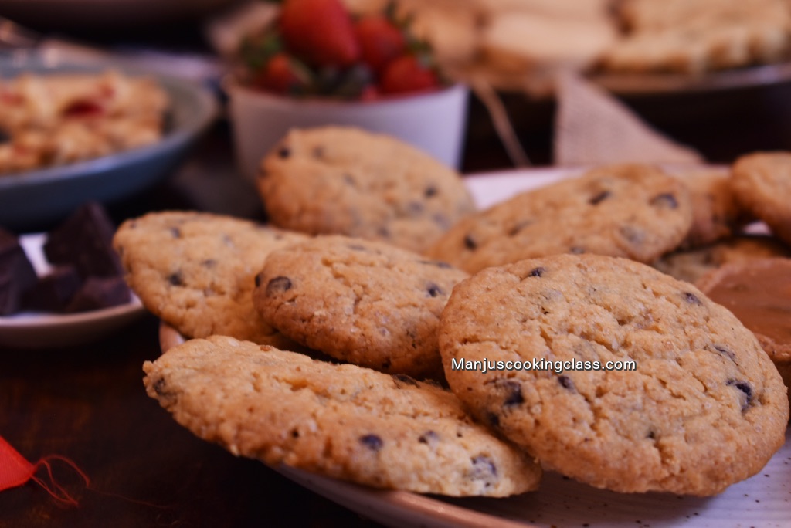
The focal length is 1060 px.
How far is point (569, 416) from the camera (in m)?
0.20
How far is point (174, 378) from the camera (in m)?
0.20
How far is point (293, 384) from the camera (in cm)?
20.7
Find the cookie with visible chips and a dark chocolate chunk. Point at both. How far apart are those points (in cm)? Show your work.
Cookie with visible chips: at (333, 418), depth ≈ 19.7 cm
Dark chocolate chunk: at (86, 242), depth ≈ 28.0 cm
Offset in the image plane ≈ 7.8 cm
Depth offset = 28.0 - 19.7 = 8.3 cm
Distance = √(offset in the image plane² + depth offset²) = √(7.8² + 8.3²) = 11.4 cm
